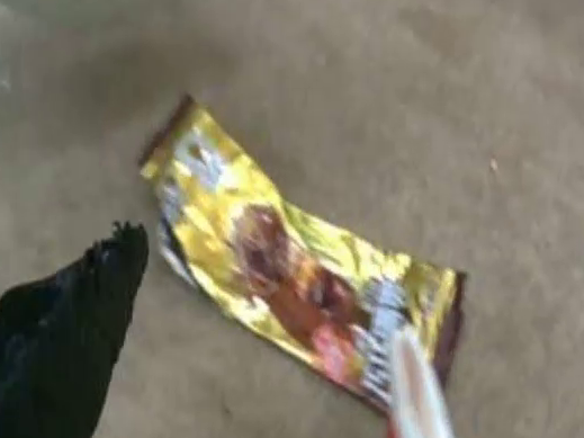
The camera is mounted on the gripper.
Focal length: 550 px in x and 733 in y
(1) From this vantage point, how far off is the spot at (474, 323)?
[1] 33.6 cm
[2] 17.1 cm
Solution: [1]
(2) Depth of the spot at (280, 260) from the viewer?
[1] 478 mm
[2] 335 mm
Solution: [2]
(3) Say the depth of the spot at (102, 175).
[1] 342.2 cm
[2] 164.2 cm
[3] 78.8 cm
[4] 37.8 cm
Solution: [4]
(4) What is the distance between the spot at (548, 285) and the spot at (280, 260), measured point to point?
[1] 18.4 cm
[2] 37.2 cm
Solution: [1]
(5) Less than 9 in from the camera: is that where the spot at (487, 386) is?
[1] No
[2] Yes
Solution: [1]
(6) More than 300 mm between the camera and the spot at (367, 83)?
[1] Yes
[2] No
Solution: [1]
